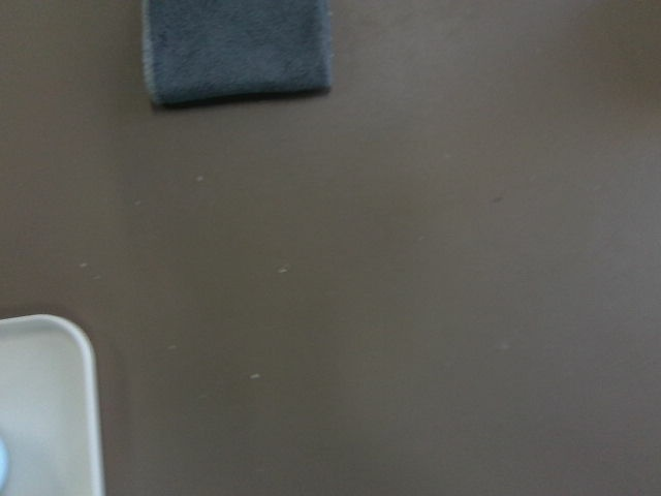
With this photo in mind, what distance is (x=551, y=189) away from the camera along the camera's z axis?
1.017ft

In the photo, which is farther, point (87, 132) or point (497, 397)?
point (87, 132)

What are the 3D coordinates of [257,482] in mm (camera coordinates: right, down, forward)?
(-47, 149, 302)

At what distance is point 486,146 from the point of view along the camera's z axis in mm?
314

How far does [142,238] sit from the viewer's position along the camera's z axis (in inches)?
12.57

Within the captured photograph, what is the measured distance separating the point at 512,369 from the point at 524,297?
46 mm

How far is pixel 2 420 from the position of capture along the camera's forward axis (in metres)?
0.31

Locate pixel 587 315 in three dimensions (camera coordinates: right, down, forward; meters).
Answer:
(0.162, 0.044, 0.302)

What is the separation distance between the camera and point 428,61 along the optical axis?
12.64 inches

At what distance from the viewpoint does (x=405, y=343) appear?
30.5cm

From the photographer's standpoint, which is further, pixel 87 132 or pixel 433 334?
pixel 87 132

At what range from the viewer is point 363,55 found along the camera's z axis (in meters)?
0.32

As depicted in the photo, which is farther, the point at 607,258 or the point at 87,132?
the point at 87,132

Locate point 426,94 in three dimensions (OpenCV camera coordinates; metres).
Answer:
(0.063, -0.102, 0.319)

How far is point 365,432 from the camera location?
0.30m

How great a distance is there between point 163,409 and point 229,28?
0.26 meters

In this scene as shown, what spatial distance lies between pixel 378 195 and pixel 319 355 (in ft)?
0.36

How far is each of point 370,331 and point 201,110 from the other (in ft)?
0.61

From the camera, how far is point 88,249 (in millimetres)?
320

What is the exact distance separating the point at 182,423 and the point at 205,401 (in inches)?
0.79

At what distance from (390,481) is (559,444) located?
0.351ft
